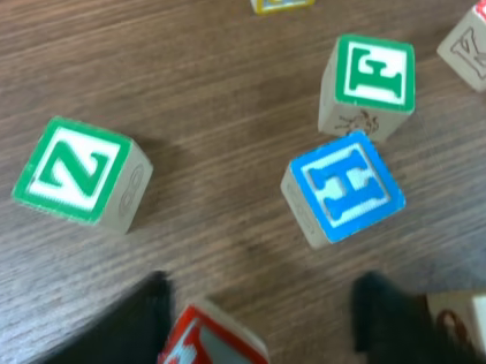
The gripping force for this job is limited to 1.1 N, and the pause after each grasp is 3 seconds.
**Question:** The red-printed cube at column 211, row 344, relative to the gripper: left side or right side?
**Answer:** Left

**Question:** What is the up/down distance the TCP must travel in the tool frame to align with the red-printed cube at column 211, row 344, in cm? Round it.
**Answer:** 2 cm down

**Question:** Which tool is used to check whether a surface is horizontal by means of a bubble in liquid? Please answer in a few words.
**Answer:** A spirit level

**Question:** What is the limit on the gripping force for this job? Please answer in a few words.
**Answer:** 1.1 N

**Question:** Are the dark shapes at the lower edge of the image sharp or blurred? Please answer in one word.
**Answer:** Blurred

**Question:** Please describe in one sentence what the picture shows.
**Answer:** Several wooden cubes with coloured letters and printed designs are scattered on a brown wood-grain surface, with two dark, blurred shapes at the lower edge.

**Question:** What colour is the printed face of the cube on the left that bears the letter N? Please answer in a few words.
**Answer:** Green and white

